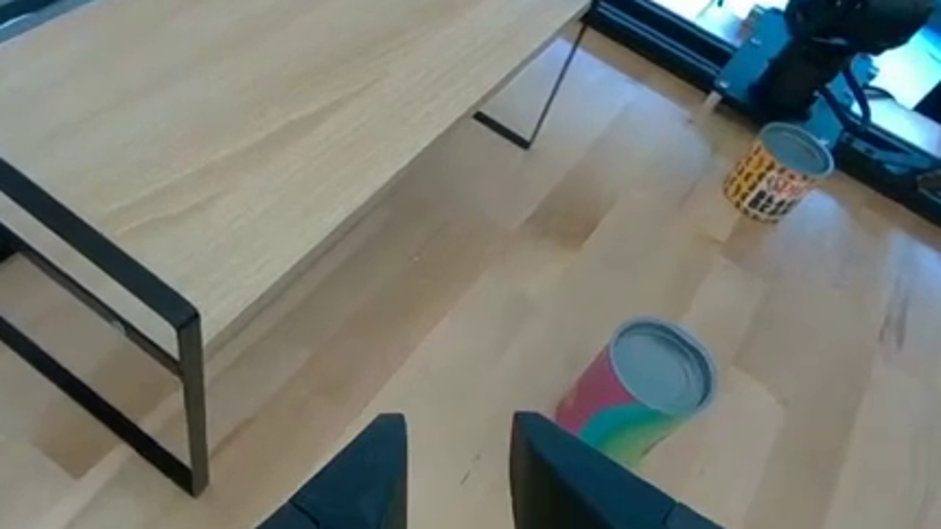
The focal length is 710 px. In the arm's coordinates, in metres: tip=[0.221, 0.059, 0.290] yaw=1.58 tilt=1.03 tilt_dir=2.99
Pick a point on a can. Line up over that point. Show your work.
Can: pixel (646, 388)
Where the gripper would land: below the image
Error right in the image ≈ 0.189 m
Error up in the image ≈ 0.161 m
Image right, in the arm's axes = (cos(yaw), sin(yaw)) = (cos(1.58), sin(1.58)) = (-0.009, 1.000)
Image up, in the arm's axes = (-sin(yaw), cos(yaw)) = (-1.000, -0.009)
Move = error right × image right + error up × image up = 0.189 × (-0.009, 1.000) + 0.161 × (-1.000, -0.009) = (-0.163, 0.188) m
Goal = tip + move = (0.221, 0.059) + (-0.163, 0.188) = (0.058, 0.247) m
Distance to move = √((-0.163)² + 0.188²) = 0.249 m
Lined up before moving (within 0.02 m)? 0.249 ≥ 0.02, so no
